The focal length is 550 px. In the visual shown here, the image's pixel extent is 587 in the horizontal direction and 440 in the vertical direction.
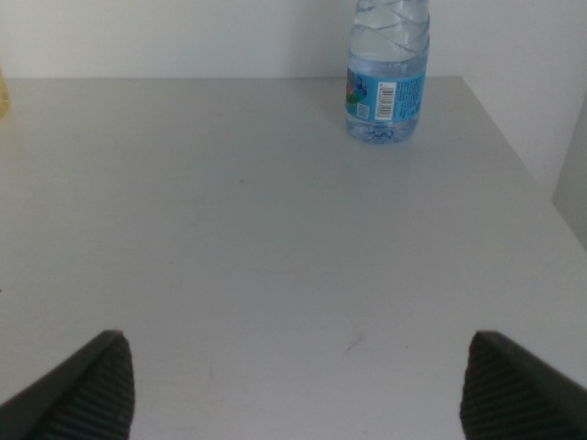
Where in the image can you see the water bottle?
[388,66]

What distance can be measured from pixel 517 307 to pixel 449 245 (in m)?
0.065

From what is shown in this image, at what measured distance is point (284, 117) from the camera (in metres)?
0.541

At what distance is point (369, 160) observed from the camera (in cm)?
47.8

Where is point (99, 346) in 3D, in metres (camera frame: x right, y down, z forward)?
(-0.036, 0.024, 0.103)

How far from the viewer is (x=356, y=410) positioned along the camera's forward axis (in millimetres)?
274

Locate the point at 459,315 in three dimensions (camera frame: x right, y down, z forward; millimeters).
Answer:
(97, 56, 329)

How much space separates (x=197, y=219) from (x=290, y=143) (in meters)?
0.138

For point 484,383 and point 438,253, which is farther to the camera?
point 438,253

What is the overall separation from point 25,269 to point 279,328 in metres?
0.170

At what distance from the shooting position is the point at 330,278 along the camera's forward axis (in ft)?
1.157

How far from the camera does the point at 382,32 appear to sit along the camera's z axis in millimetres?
431

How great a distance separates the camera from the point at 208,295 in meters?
0.336

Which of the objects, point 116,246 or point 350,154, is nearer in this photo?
point 116,246

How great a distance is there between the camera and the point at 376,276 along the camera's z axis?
1.165 feet

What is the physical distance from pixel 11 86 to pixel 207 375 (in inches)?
18.00

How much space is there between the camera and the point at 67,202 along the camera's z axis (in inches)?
16.26

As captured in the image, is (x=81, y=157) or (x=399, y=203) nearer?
(x=399, y=203)
